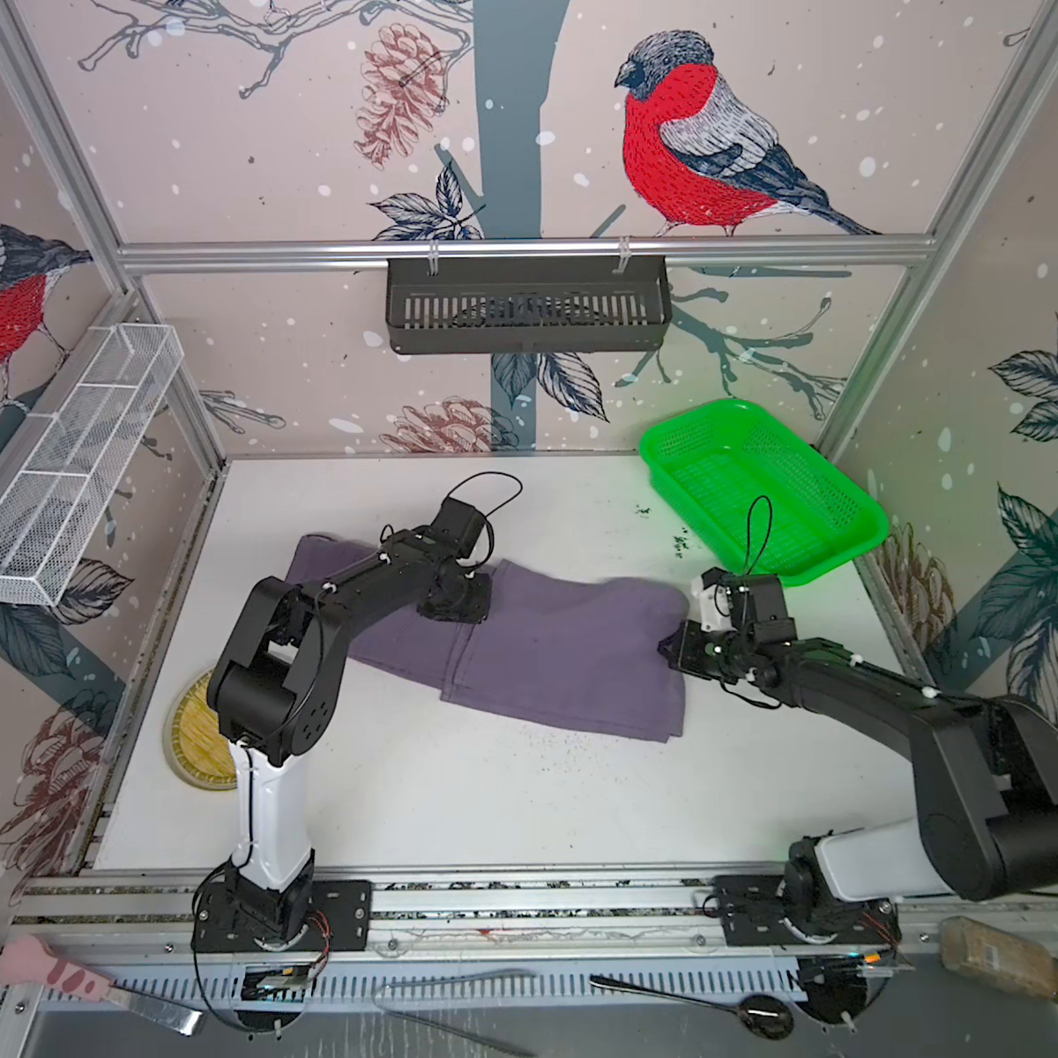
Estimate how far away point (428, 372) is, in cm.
116.6
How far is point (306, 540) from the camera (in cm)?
107.7
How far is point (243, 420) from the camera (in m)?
1.241
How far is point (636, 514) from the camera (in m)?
1.152
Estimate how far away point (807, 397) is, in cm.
119.7
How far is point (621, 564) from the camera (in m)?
1.079
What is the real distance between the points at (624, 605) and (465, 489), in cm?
32.0
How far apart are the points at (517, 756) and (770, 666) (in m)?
0.364
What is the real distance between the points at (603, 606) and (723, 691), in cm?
22.1
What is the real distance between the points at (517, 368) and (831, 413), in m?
0.603
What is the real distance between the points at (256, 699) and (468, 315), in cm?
76.4
